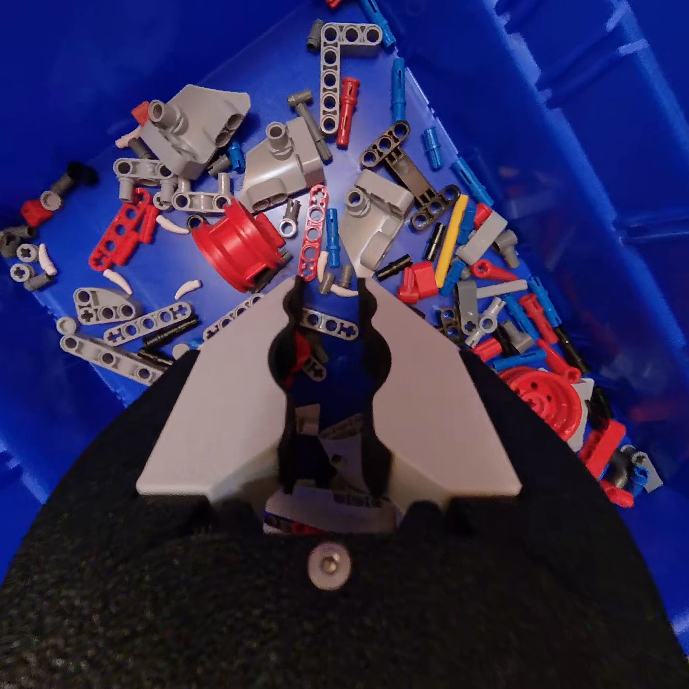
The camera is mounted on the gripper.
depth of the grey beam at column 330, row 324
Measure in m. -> 0.154 m
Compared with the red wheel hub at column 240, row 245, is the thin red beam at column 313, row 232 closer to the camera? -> nope
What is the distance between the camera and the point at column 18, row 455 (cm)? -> 11.1 cm
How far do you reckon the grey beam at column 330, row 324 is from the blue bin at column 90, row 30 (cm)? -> 12.1 cm
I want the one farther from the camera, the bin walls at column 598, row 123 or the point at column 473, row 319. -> the point at column 473, row 319
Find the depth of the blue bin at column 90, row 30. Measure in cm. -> 9.4 cm
